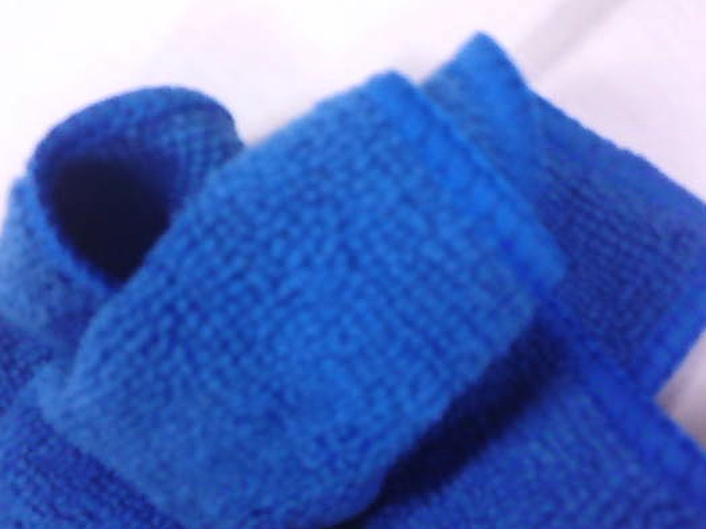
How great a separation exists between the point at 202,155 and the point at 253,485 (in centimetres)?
4.6

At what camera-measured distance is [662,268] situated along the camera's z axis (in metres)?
0.103

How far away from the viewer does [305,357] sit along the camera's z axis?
0.072 metres

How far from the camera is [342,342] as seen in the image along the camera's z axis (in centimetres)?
7.1

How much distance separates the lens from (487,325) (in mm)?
73

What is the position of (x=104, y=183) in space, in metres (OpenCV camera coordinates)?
(-0.036, -0.012, 0.089)

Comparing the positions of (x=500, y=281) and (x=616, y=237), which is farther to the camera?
(x=616, y=237)

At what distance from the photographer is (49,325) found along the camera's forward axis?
0.088 metres

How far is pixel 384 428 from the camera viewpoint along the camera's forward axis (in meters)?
0.075

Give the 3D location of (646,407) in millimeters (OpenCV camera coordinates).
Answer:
(41, 20, 88)

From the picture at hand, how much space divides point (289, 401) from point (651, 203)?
0.233ft

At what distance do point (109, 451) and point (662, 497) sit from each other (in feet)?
0.237

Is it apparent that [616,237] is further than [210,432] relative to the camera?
Yes

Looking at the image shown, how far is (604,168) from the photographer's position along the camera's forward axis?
0.106 m

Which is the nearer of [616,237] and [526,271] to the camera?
[526,271]

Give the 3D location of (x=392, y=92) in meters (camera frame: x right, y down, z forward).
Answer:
(0.004, -0.019, 0.069)

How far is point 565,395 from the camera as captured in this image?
92 millimetres

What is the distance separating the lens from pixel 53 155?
82 millimetres

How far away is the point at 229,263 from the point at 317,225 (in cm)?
1.1

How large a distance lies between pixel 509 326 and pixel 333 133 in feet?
0.102
